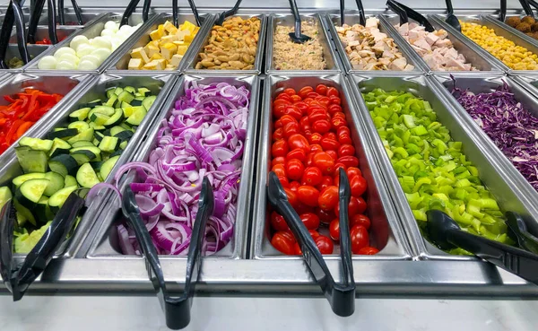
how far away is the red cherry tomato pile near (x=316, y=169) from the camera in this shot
78.2 centimetres.
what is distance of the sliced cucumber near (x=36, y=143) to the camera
79.8 centimetres.
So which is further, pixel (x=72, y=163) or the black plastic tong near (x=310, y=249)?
Pixel (x=72, y=163).
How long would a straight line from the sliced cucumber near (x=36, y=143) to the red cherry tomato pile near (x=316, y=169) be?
43.5 centimetres.
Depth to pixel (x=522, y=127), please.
91.1 centimetres.
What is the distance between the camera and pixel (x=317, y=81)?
109.3 centimetres.
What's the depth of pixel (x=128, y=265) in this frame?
60.2 centimetres.
